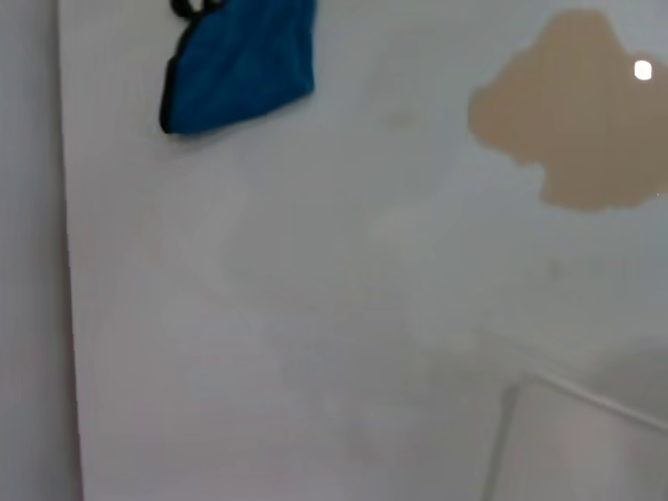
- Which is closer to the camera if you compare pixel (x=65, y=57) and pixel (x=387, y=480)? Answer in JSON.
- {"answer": "pixel (x=387, y=480)"}
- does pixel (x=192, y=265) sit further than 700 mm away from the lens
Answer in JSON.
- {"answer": false}
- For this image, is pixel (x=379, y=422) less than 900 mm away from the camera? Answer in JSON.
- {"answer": true}
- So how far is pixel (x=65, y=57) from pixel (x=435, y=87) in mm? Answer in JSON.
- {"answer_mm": 285}
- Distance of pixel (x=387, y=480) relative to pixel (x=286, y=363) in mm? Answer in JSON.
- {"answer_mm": 93}
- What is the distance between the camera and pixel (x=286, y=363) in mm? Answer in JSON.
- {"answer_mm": 406}
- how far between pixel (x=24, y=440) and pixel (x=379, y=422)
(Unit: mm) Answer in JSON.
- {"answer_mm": 248}
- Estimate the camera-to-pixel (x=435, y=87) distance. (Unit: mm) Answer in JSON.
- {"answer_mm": 395}
